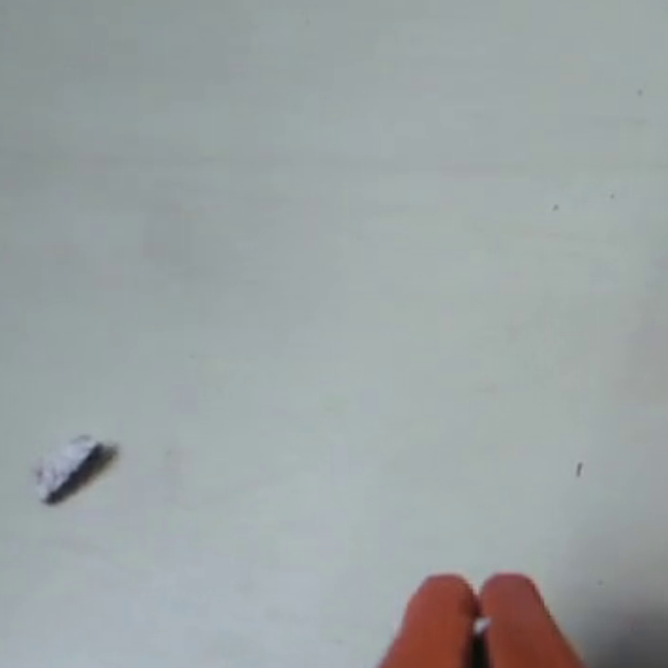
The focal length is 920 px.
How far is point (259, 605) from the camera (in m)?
0.168
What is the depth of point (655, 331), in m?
0.180
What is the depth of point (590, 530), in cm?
16.8
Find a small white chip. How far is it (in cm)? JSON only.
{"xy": [66, 470], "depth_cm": 17.9}
